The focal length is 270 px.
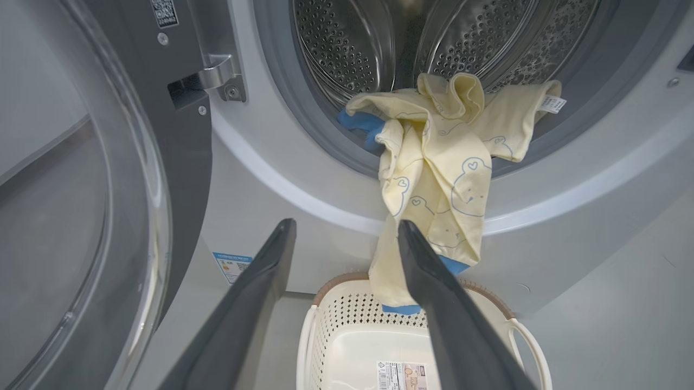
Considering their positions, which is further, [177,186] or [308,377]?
[308,377]

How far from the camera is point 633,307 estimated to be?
52.9 centimetres

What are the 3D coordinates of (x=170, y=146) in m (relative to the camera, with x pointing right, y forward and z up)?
(-0.133, 0.198, 0.031)

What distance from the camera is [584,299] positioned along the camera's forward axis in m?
0.540

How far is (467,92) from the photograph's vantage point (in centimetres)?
33.9

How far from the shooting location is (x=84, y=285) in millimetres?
169

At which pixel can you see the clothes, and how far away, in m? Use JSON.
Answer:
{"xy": [438, 173], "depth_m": 0.284}

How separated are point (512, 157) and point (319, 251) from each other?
10.63 inches

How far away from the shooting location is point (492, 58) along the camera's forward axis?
20.75 inches

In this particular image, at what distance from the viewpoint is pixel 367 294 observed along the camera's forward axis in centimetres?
44.2

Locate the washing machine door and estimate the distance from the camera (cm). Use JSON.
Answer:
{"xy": [81, 189], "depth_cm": 15.5}

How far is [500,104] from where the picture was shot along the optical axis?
30.8 centimetres

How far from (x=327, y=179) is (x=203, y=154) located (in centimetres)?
13.2

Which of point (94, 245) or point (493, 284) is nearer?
point (94, 245)

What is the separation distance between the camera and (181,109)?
0.645 feet

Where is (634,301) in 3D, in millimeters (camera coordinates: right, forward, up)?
(620, 539, -246)

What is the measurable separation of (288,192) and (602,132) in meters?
0.331

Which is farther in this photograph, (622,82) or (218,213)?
(218,213)

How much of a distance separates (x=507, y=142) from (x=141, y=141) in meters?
0.306
